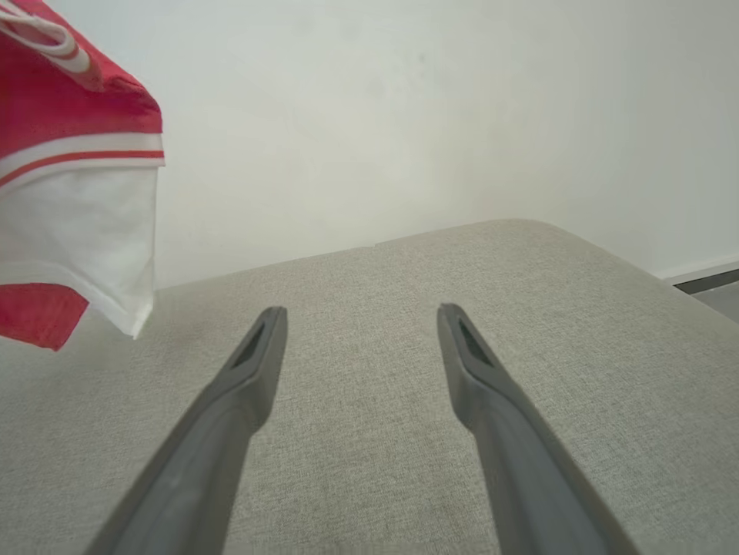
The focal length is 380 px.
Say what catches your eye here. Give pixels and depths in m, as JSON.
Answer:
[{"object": "garment", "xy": [21, 184], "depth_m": 0.188}]

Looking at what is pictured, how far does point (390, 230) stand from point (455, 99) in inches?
8.46

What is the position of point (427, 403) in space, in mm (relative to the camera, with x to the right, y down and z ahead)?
(36, 77, 226)

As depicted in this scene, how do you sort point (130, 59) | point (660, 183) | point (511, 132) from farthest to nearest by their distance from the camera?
point (660, 183), point (511, 132), point (130, 59)

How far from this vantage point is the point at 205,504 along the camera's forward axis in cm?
5.9

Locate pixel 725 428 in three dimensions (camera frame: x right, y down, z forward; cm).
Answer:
(19.3, 8.1, 18.8)

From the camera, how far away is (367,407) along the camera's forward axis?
22.8 cm

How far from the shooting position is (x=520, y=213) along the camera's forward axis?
0.659 meters

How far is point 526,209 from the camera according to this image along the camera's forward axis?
0.657 meters

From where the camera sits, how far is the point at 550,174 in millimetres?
639

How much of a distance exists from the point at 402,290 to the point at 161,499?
0.300m

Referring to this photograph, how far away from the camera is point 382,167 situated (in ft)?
1.962

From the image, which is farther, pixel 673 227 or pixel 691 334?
pixel 673 227

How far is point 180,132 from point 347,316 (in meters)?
0.403

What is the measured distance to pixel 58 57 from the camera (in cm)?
15.2

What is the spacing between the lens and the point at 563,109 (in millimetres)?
601

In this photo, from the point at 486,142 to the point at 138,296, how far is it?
54.1cm

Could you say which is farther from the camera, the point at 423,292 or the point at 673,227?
the point at 673,227
